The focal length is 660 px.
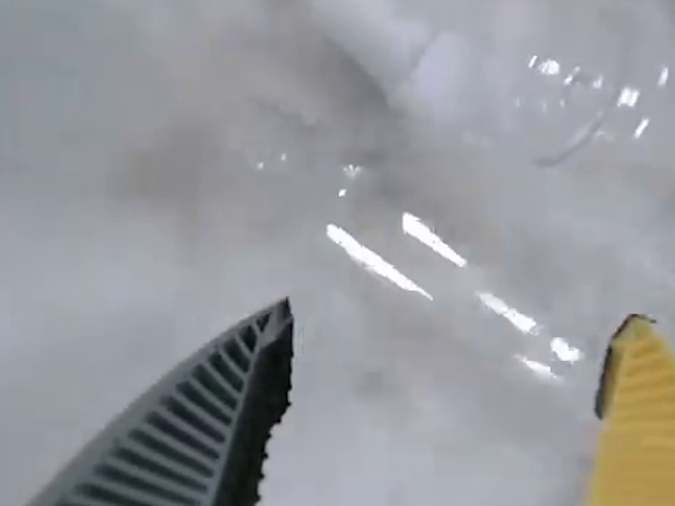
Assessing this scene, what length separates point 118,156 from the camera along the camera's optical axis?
0.476ft

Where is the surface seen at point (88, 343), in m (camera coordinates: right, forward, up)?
(-0.057, 0.155, -0.021)

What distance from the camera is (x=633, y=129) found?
156 millimetres

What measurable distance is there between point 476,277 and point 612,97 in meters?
0.053

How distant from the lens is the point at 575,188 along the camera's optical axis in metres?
0.158

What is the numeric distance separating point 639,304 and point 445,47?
0.081 m

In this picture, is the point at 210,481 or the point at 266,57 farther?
the point at 266,57

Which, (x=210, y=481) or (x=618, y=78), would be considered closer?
(x=210, y=481)

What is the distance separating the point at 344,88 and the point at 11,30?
0.071 metres

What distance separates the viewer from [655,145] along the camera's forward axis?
0.158 metres

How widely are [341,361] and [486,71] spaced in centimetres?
7.7

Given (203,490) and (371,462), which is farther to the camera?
(371,462)

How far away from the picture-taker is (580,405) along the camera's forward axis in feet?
0.565

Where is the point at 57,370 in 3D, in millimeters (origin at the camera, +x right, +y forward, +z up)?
(-65, 156, -27)

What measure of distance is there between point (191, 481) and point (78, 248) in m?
0.079

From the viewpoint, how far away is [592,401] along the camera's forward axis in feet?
0.565

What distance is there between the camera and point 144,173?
0.147 meters

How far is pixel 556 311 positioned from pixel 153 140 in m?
0.105

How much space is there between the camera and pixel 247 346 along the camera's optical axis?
118mm

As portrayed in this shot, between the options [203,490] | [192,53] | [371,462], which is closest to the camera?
[203,490]

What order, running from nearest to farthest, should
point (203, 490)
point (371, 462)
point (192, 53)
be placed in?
1. point (203, 490)
2. point (192, 53)
3. point (371, 462)

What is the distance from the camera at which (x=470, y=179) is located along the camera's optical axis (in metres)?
0.154

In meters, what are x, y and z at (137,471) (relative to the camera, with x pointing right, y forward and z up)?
(-0.026, 0.088, -0.028)
